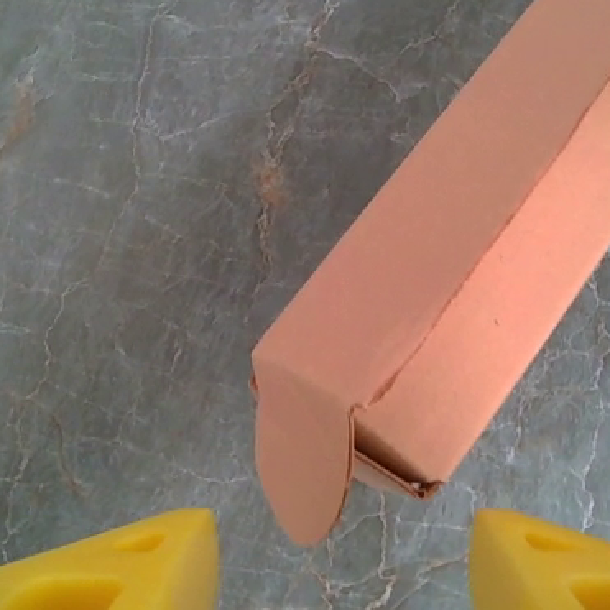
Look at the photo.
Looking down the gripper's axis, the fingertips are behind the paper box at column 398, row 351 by 2.7 centimeters.
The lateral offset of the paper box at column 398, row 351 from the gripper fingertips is 0.9 centimeters to the right.
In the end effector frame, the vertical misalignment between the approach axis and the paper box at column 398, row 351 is 1.6 centimeters up.
